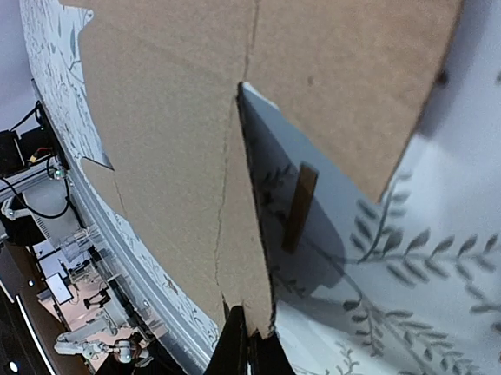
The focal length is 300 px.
Which way should the paper box at (166, 88) slide to get farther from the centre of the photo, left or right? Answer: left
Pulling the paper box at (166, 88) to centre it in the picture: is the trailing edge its left or right side? Answer: left
